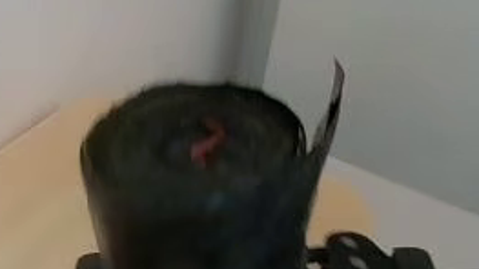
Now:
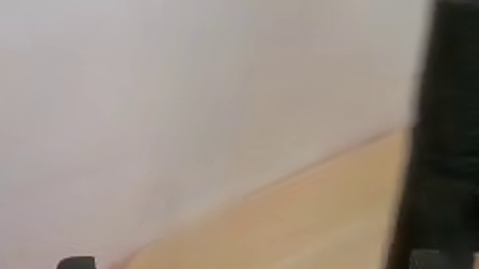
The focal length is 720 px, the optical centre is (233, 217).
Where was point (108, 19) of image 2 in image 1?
out of view
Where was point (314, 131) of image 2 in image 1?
out of view
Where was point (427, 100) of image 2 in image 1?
moved
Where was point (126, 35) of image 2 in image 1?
out of view
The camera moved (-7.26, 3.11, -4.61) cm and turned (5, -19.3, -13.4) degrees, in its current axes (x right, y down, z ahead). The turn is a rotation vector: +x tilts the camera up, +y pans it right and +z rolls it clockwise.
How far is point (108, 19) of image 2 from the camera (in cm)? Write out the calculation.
Match in image 1: out of view, so can't triangulate
Depth: about 34.0 cm
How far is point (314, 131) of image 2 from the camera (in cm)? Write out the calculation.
Match in image 1: out of view, so can't triangulate
Depth: about 54.2 cm
